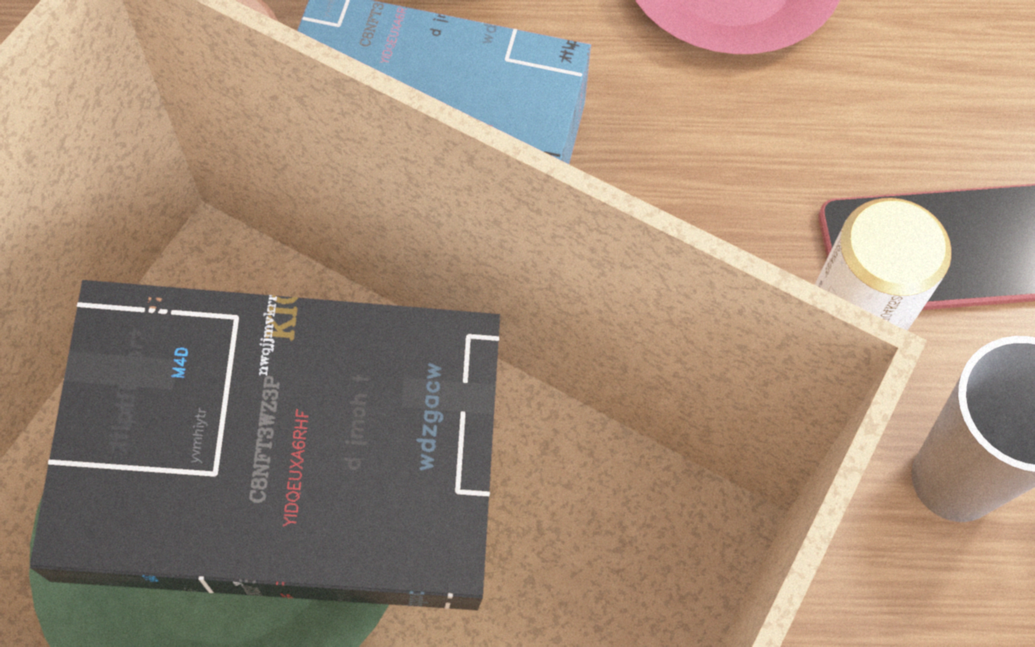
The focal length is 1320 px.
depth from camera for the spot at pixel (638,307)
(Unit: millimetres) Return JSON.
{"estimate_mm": 603}

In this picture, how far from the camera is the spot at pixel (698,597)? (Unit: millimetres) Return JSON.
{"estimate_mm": 691}

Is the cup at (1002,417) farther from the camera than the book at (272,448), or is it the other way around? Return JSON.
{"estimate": "cup"}

